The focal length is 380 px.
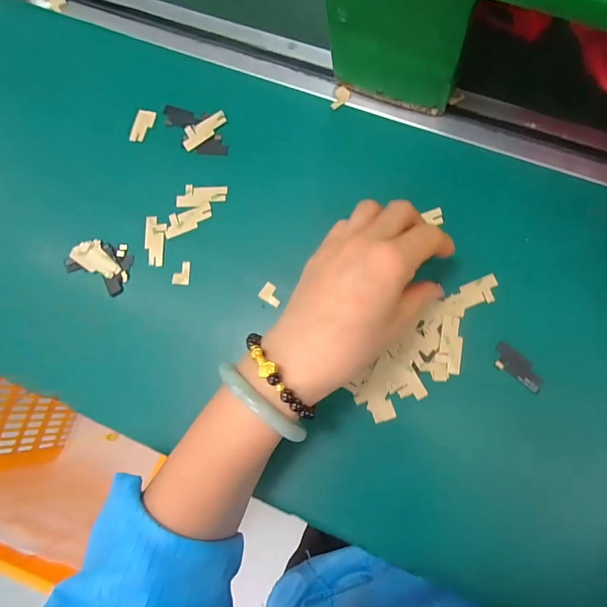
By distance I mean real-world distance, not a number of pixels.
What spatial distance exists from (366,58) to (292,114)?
70mm

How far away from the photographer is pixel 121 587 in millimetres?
192

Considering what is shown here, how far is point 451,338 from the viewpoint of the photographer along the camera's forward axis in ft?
0.84

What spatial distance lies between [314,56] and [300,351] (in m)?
0.26

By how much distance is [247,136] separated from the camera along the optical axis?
1.061ft

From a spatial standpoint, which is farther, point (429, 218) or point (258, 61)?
point (258, 61)

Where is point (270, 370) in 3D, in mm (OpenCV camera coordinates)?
(-15, 34, 184)

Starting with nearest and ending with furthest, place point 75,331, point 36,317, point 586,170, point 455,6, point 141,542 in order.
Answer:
point 141,542
point 455,6
point 586,170
point 36,317
point 75,331

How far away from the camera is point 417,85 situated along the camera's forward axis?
286 millimetres

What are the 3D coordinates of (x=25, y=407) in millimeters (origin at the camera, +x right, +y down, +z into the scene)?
(-621, 241, 884)

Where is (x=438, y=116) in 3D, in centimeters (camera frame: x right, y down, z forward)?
(10.5, -14.1, 29.8)

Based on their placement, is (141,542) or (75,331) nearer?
(141,542)

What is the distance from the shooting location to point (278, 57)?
0.34 metres

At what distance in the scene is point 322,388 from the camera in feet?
0.64

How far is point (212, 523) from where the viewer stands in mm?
207

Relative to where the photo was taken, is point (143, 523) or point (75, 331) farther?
point (75, 331)

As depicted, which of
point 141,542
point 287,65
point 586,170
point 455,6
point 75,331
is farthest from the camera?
point 75,331

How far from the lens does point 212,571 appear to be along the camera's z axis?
209mm

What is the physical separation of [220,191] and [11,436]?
0.87 metres

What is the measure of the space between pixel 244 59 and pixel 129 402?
0.57 meters

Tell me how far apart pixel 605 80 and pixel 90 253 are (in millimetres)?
372

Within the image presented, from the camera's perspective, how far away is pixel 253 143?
1.058ft

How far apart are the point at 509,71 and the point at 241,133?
0.773 feet
